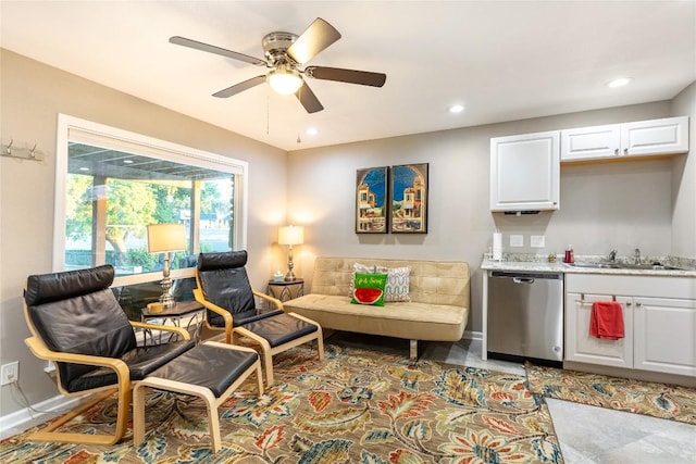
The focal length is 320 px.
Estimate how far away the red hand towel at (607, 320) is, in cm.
271.3
